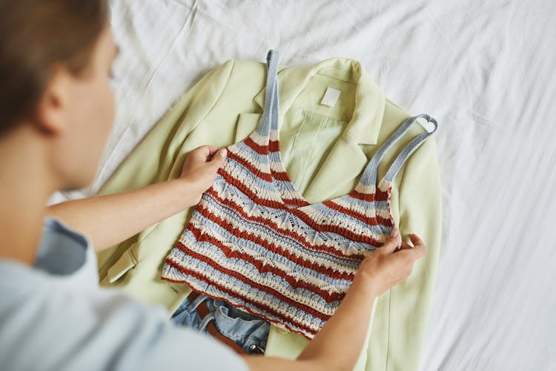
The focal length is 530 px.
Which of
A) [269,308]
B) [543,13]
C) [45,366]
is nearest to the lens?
[45,366]

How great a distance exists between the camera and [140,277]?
3.64 ft

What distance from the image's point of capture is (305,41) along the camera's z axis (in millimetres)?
1328

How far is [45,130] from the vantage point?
559mm

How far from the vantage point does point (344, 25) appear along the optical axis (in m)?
1.33

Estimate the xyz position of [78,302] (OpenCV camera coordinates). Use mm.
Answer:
(-199, 116, 531)

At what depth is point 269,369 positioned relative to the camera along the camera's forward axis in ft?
2.23

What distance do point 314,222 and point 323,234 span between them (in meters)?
0.03

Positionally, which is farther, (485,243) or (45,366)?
(485,243)

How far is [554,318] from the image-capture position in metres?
1.16

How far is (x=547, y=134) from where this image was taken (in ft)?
4.04

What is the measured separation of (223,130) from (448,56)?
57cm

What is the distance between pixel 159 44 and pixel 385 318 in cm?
86

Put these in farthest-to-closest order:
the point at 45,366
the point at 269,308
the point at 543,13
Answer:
the point at 543,13, the point at 269,308, the point at 45,366

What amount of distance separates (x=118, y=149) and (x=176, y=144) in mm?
190

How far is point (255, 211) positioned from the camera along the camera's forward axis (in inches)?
44.2

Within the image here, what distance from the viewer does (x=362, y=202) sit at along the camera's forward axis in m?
1.11

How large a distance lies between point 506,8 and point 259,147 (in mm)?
705

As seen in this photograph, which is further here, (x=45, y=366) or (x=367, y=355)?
(x=367, y=355)

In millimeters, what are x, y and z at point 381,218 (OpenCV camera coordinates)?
(214, 68, 1102)

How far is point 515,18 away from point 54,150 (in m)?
1.14

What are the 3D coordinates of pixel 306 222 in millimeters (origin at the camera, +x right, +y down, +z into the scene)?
(59, 78, 1107)

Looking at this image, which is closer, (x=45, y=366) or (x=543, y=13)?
(x=45, y=366)
